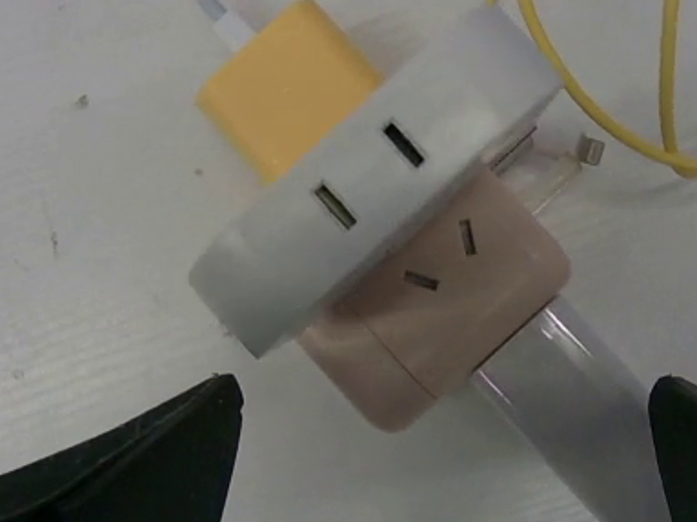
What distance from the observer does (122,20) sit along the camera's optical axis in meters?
0.227

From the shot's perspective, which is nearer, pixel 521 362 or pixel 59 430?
pixel 521 362

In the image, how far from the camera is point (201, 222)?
222 mm

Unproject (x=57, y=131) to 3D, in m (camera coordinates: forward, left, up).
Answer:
(0.229, 0.085, 0.038)

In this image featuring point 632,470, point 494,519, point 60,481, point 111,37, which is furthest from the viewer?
point 111,37

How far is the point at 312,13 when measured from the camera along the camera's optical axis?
0.600ft

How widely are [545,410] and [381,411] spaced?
0.119ft

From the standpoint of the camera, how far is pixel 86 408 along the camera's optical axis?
226 mm

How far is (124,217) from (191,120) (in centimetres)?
3.5

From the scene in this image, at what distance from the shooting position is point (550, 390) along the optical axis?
6.00 inches

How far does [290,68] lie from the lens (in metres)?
0.184

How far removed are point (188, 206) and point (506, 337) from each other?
112mm

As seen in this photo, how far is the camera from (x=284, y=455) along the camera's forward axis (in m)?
0.217

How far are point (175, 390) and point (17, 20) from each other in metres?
0.119

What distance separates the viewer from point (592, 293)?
0.672 ft

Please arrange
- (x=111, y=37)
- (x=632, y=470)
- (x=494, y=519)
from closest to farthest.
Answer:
(x=632, y=470), (x=494, y=519), (x=111, y=37)

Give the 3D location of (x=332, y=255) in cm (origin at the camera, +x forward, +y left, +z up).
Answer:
(10.2, 0.2, 0.1)

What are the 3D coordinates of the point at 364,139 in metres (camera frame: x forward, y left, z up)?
(0.101, -0.003, 0.017)

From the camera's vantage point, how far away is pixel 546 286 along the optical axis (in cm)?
15.1

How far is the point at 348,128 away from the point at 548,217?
0.121 metres

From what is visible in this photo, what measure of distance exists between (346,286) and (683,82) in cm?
14.3

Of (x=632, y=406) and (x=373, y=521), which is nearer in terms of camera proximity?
(x=632, y=406)

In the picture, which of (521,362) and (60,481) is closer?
(60,481)
